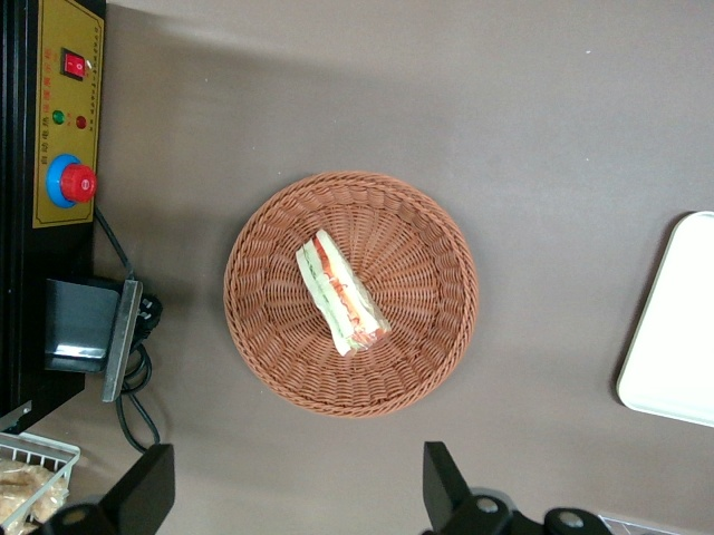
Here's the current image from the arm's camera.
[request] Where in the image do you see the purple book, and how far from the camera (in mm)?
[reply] purple book not found
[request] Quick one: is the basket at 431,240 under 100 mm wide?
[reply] no
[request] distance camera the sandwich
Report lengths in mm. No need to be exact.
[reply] 452 mm
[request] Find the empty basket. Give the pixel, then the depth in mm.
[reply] not in this picture
